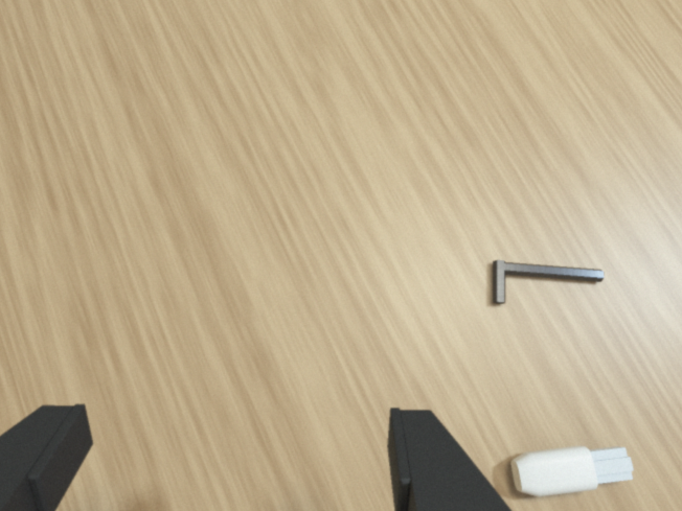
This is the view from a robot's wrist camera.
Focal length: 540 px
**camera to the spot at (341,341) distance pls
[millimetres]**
232 millimetres

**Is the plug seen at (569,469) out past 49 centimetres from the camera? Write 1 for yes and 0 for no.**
0

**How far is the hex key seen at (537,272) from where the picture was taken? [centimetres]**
23.5 centimetres

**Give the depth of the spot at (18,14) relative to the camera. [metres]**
0.276 metres

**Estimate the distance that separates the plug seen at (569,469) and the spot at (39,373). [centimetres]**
21.8 centimetres

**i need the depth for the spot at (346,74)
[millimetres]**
267 millimetres

